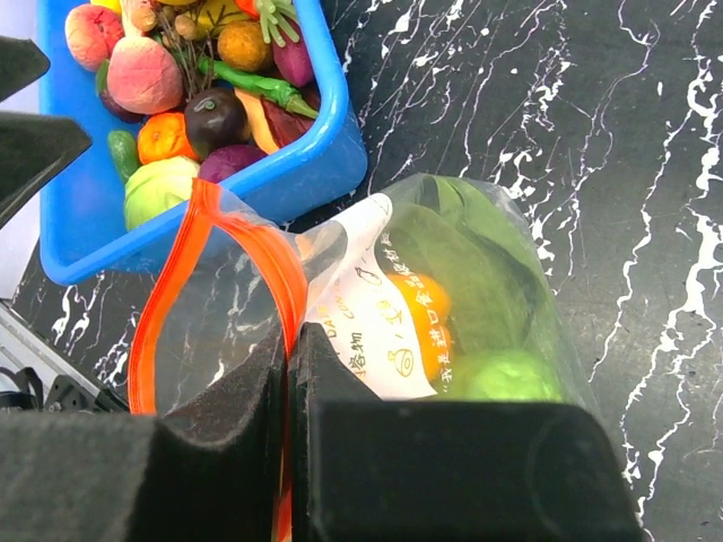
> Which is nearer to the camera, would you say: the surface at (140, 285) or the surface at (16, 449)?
the surface at (16, 449)
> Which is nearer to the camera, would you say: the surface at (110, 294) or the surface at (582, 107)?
the surface at (582, 107)
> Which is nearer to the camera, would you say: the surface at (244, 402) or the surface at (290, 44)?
the surface at (244, 402)
